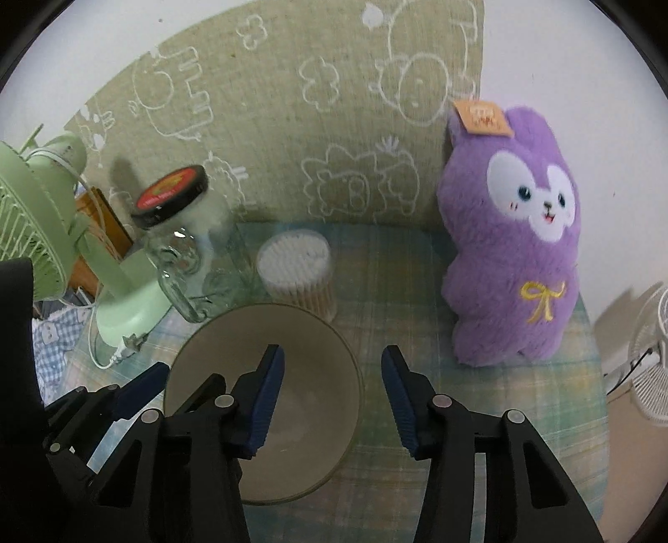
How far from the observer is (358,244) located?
28.7 centimetres

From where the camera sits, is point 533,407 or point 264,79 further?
point 264,79

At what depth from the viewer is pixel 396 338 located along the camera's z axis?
0.22 m

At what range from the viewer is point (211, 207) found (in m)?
0.18

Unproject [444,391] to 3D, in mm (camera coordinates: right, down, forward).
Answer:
(89, 85, 181)

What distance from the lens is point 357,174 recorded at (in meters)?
0.25

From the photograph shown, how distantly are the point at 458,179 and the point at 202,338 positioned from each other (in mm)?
213

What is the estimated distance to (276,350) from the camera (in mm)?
107

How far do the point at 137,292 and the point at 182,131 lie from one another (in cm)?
20.7

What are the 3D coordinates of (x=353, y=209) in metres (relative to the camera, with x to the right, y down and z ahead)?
(0.024, -0.088, 0.286)

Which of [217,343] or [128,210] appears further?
[128,210]

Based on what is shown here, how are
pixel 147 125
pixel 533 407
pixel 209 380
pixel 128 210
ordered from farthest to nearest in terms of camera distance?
1. pixel 128 210
2. pixel 147 125
3. pixel 533 407
4. pixel 209 380

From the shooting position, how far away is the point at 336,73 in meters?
0.17

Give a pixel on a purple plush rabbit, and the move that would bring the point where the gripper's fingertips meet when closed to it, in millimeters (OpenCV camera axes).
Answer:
(518,251), offset (123, -60, 9)

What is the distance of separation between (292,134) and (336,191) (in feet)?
0.26

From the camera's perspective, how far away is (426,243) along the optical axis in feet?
0.90

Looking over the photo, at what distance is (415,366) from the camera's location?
7.83 inches

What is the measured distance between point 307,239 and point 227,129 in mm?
162
